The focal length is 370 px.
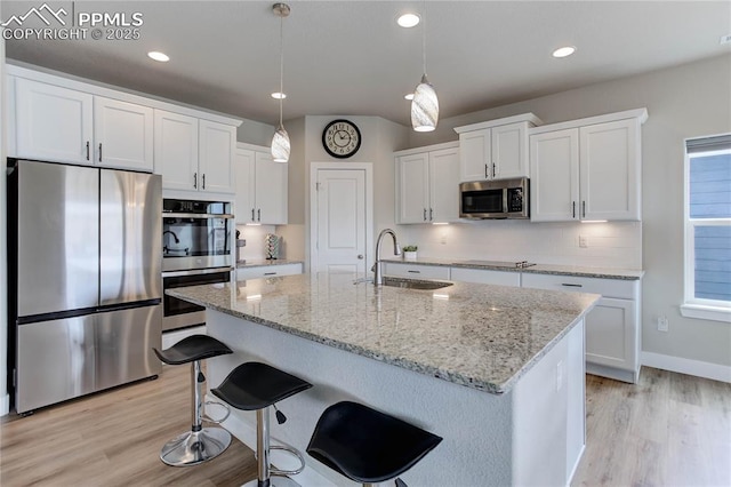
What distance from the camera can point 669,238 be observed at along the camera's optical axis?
3.36m

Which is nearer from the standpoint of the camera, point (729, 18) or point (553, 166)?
point (729, 18)

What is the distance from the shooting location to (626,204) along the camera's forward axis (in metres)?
3.29

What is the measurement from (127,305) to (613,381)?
4134 millimetres

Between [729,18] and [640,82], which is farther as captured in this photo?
[640,82]

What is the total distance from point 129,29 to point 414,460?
324 centimetres

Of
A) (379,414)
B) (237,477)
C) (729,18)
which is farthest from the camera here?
(729,18)

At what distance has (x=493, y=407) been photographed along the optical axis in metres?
1.14

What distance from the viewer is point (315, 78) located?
3.52m

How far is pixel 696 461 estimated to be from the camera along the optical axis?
2039mm

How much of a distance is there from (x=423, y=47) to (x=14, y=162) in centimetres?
312

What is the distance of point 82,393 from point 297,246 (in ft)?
8.63

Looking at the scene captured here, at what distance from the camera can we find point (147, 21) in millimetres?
2547

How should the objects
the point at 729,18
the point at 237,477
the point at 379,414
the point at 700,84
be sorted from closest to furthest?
the point at 379,414 → the point at 237,477 → the point at 729,18 → the point at 700,84

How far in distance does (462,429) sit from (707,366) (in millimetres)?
3334

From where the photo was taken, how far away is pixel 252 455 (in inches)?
83.7

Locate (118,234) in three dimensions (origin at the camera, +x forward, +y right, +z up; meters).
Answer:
(2.98, -1.99, 0.07)

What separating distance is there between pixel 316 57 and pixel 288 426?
9.10 ft

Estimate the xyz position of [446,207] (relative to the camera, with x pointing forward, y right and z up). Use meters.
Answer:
(4.48, 0.97, 0.44)

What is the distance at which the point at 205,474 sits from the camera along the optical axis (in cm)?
196

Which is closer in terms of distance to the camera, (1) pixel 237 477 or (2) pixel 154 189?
(1) pixel 237 477

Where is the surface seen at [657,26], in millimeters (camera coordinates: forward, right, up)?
(2643, 2081, 1543)

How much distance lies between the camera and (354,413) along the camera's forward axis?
4.22 ft
